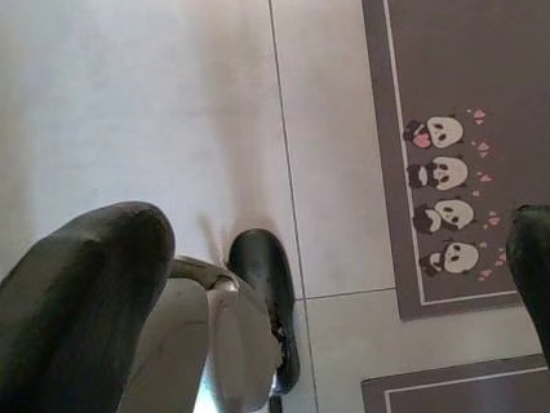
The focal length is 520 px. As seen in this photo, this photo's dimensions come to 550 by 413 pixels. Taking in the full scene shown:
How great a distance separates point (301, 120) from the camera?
0.610 metres

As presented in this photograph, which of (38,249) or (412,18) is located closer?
(38,249)

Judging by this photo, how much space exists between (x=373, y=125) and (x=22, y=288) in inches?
22.26

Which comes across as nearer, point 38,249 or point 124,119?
point 38,249

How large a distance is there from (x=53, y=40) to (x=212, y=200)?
0.266 m

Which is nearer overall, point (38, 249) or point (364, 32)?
point (38, 249)

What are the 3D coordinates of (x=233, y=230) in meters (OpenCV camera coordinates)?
(-0.048, 0.028, 0.626)

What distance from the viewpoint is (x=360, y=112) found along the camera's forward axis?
604 millimetres

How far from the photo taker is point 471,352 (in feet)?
2.016

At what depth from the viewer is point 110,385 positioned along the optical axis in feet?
0.267

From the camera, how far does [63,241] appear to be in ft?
0.250

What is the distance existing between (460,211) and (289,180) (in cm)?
20.4

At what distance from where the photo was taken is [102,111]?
0.630m

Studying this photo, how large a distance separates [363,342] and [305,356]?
0.071m

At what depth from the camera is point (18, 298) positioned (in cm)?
6.6

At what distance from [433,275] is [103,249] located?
58.1 centimetres

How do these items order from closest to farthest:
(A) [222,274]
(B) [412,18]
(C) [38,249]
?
(C) [38,249] < (A) [222,274] < (B) [412,18]

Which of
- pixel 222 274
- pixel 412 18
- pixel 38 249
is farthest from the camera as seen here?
pixel 412 18

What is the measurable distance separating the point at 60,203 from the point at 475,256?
0.496 m

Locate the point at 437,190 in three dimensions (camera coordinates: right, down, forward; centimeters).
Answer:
(19.1, -1.9, 60.2)

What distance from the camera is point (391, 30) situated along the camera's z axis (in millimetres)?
595

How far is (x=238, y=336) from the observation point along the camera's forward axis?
1.128 ft

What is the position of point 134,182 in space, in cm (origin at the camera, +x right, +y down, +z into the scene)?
(-16.4, -2.9, 63.1)
